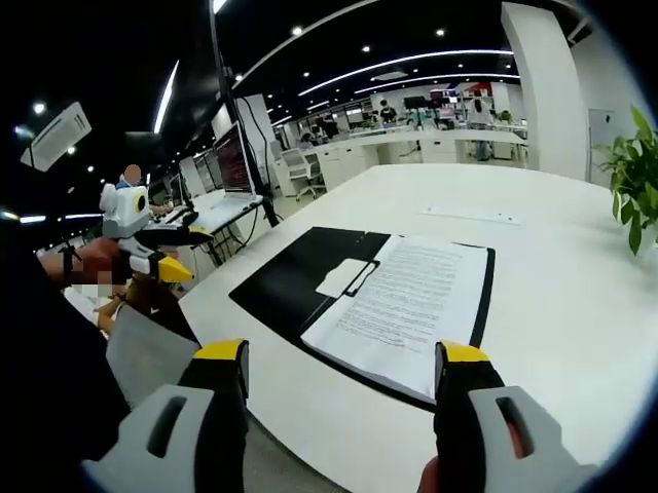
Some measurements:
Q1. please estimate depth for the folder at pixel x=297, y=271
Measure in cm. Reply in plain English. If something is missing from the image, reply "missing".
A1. Around 46.9 cm.

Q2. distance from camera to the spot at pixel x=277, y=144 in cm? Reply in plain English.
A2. It's roughly 355.7 cm from the lens.

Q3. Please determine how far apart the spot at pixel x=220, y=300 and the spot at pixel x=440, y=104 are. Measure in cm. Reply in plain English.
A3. 539.7 cm or so.

